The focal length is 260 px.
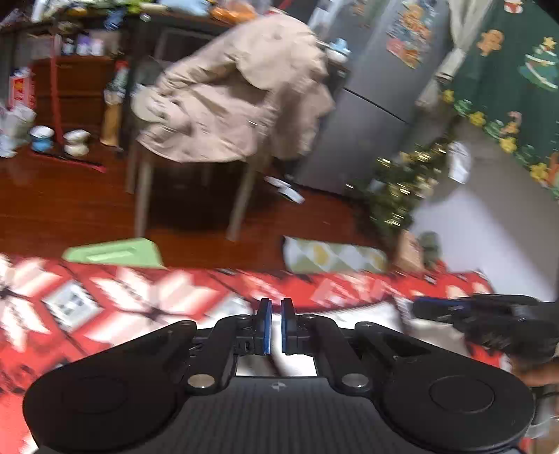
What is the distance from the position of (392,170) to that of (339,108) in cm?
41.9

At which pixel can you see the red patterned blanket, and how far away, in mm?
[122, 300], 155 mm

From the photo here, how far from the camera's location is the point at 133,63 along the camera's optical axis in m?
0.832

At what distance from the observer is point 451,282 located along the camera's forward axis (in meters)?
0.363

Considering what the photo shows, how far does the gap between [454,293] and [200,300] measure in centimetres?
37.6

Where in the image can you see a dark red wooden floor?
(52, 206)

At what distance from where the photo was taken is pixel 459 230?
1071 mm

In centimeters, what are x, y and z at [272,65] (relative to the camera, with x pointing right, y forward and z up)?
(-1.6, 53.9, 38.8)

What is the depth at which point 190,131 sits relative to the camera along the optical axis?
0.572 meters

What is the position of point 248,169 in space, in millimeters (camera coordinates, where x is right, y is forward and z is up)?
(-95, 788, 179)

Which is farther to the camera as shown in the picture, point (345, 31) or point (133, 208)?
point (345, 31)

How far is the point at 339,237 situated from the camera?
4.172 feet

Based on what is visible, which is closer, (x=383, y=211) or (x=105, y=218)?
(x=105, y=218)

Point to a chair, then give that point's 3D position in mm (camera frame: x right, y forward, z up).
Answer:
(143, 195), at (-374, 651, 92)

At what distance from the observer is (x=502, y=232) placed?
848 mm

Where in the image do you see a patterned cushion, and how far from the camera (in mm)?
(332,258), 1080 mm

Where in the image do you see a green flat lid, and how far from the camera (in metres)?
[115,253], 0.362 metres

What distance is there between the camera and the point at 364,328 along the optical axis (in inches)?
3.60

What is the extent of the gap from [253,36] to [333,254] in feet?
2.904

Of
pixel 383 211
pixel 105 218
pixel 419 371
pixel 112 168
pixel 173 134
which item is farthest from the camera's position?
pixel 383 211

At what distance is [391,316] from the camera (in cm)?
24.6

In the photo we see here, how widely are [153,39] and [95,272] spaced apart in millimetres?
1414
